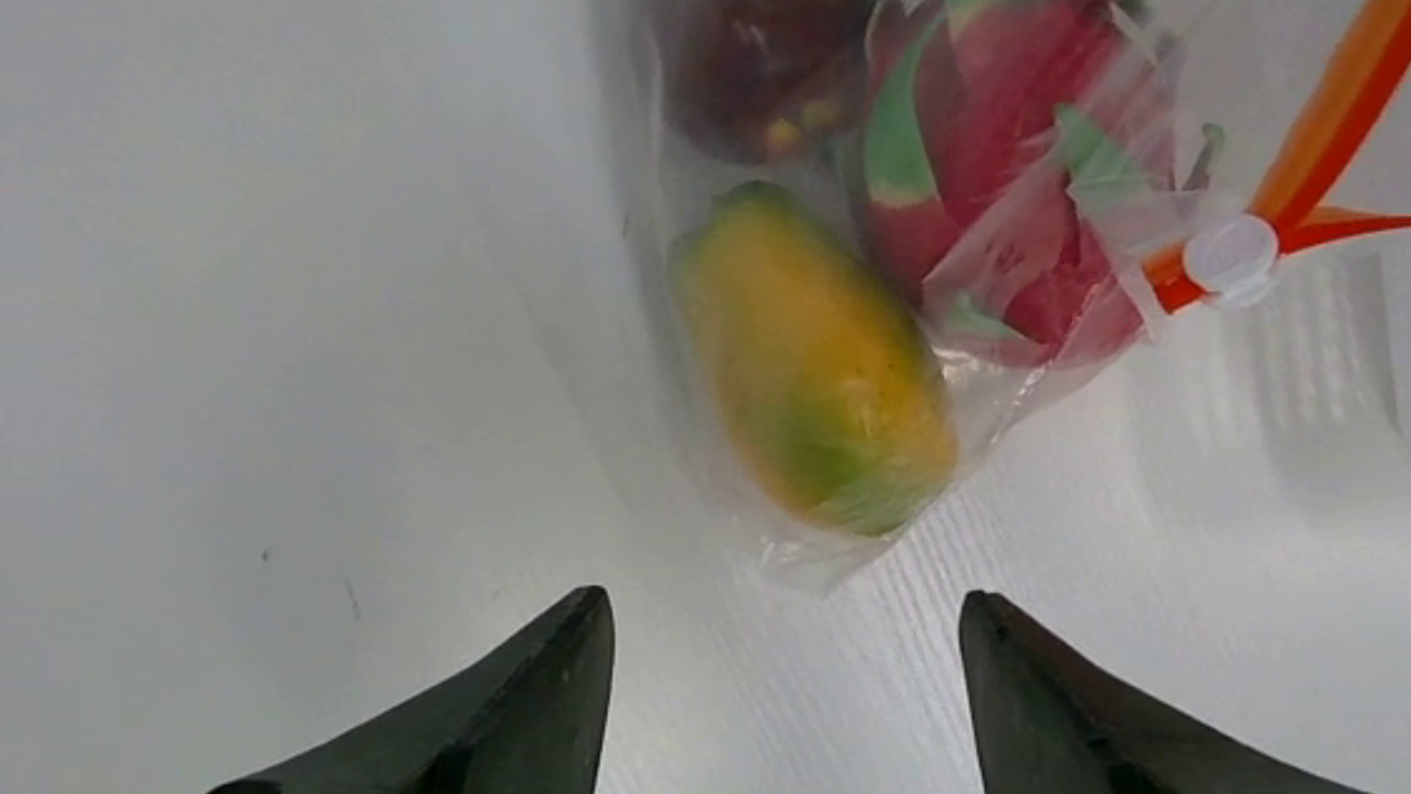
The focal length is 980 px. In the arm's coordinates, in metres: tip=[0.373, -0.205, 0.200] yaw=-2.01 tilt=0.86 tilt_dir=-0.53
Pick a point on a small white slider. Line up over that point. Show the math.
Small white slider: pixel (1228, 257)
Spot straight below the gripper: (741, 547)
Gap right in the image ≈ 0.080 m
Gap up in the image ≈ 0.063 m
Image right, in the arm's axes = (cos(yaw), sin(yaw)) = (cos(-2.01), sin(-2.01)) = (-0.425, -0.905)
Image up, in the arm's axes = (-sin(yaw), cos(yaw)) = (0.905, -0.425)
Move = gap right × image right + gap up × image up = 0.080 × (-0.425, -0.905) + 0.063 × (0.905, -0.425) = (0.023, -0.099) m
Target = tip + move = (0.373, -0.205) + (0.023, -0.099) = (0.396, -0.304) m
Length of the move = √(0.023² + (-0.099)²) = 0.102 m
Lined up already (within 0.02 m)? 0.102 ≥ 0.02, so no
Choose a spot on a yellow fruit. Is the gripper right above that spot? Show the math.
Yellow fruit: pixel (819, 385)
Spot straight below the gripper: (741, 547)
Gap right in the image ≈ 0.016 m
Gap up in the image ≈ 0.047 m
Image right, in the arm's axes = (cos(yaw), sin(yaw)) = (cos(-2.01), sin(-2.01)) = (-0.425, -0.905)
Image up, in the arm's axes = (-sin(yaw), cos(yaw)) = (0.905, -0.425)
Move = gap right × image right + gap up × image up = 0.016 × (-0.425, -0.905) + 0.047 × (0.905, -0.425) = (0.036, -0.034) m
Target = tip + move = (0.373, -0.205) + (0.036, -0.034) = (0.409, -0.239) m
Length of the move = √(0.036² + (-0.034)²) = 0.050 m
Lined up (within 0.02 m)? 0.050 ≥ 0.02, so no
